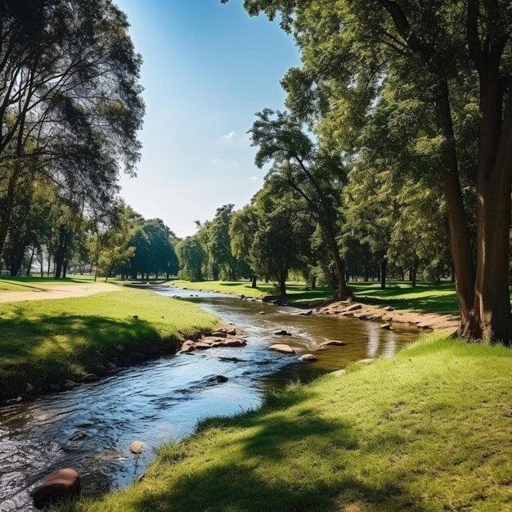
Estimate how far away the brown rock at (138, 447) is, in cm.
704.3
